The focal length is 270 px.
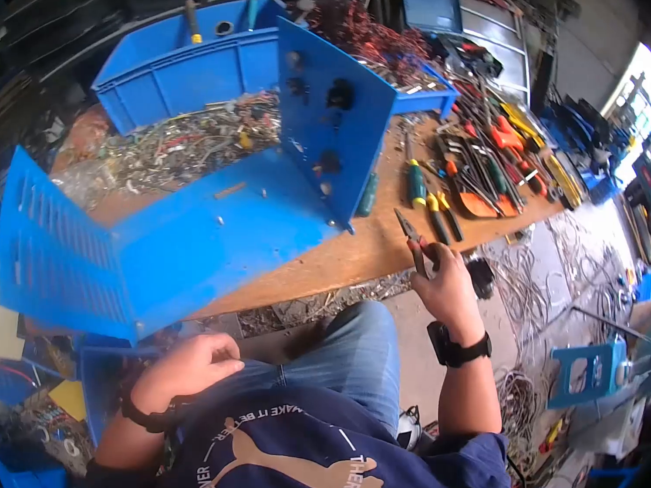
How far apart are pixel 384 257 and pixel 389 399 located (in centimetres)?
29.3

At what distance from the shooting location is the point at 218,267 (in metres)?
0.384

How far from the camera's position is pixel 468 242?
45.4 cm

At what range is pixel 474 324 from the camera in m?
0.292

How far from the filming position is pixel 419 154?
52.1cm

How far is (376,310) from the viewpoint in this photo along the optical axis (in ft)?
2.036

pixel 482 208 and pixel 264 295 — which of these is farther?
pixel 482 208

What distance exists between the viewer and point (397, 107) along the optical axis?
52.8cm

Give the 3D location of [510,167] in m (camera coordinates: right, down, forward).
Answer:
(0.467, -0.183, 0.531)

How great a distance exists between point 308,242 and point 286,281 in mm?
70

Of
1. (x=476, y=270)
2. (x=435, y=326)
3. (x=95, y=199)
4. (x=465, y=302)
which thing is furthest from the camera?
(x=476, y=270)

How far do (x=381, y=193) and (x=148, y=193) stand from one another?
44.7 cm

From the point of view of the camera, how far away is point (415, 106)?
53.0cm

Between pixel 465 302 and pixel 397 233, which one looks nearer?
pixel 465 302

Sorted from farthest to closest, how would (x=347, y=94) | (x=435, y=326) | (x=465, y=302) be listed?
(x=435, y=326), (x=465, y=302), (x=347, y=94)

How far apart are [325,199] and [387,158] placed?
0.590 feet

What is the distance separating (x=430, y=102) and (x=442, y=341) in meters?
0.503

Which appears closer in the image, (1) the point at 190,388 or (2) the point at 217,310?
(1) the point at 190,388

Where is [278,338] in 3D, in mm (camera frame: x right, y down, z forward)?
(-176, 368, 987)

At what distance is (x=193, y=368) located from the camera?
25.9 cm

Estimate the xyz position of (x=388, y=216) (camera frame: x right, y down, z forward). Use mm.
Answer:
(112, -48, 462)

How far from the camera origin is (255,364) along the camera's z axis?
52.5 cm

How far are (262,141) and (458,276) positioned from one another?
424mm
